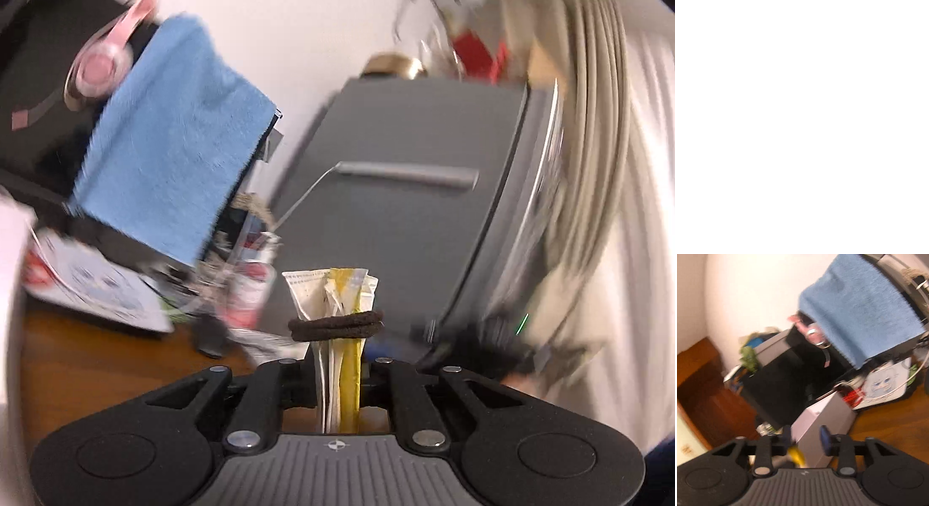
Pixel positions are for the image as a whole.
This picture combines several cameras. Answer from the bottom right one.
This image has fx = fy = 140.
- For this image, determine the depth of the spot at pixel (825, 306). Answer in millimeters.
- 482 millimeters
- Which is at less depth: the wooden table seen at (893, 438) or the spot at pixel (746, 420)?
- the wooden table seen at (893, 438)
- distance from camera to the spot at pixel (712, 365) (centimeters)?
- 193.4 centimeters
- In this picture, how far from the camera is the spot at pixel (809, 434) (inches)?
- 14.4 inches
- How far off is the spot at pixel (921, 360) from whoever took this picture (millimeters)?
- 310 millimeters
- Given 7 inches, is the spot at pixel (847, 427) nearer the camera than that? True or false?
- false
